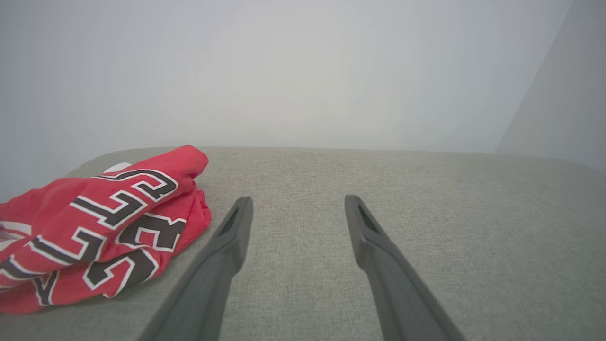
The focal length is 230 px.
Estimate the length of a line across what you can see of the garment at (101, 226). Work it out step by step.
Physical size ≈ 8.4 cm
Edges: (88, 178), (119, 292)
Apparent size = √((119 - 88)² + (292 - 178)²) = 118 px
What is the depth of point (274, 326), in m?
0.16
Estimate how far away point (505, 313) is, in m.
0.17
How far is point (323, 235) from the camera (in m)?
0.23
